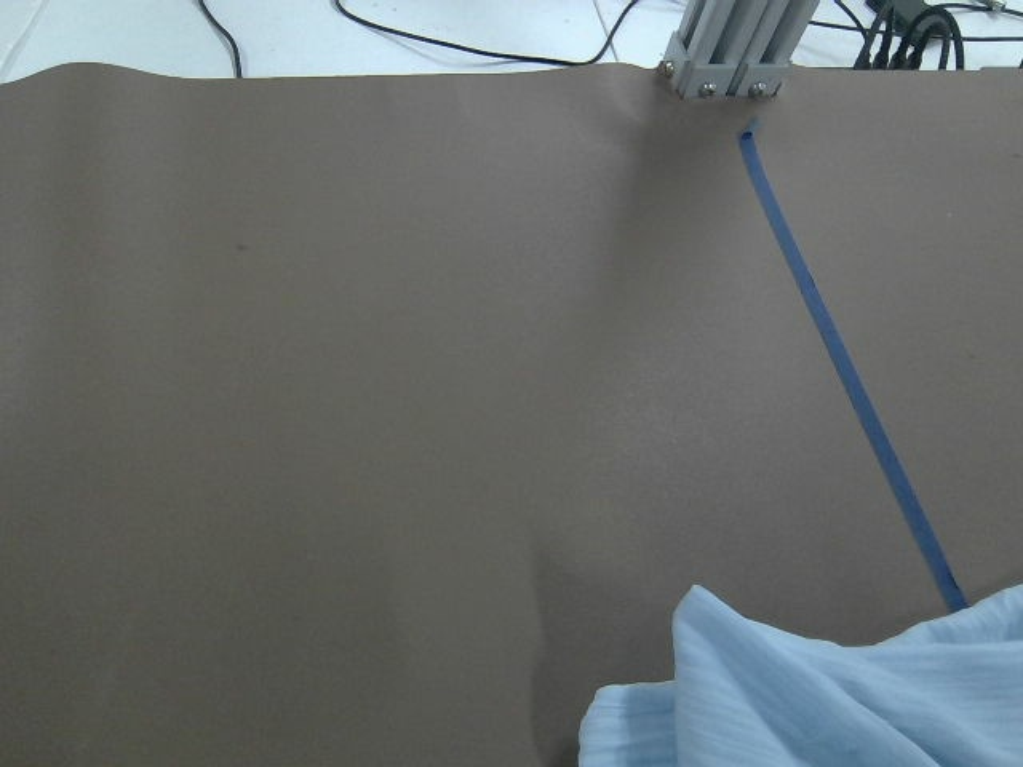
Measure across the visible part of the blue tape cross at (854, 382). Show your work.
Actual size ≈ 27.6 cm
Edge pixels: (744, 131), (954, 609)
Size in pixels = √((954 - 744)² + (609 - 131)²) = 522 px
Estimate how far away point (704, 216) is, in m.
0.40
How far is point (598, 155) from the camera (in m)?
0.41
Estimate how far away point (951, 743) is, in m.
0.26
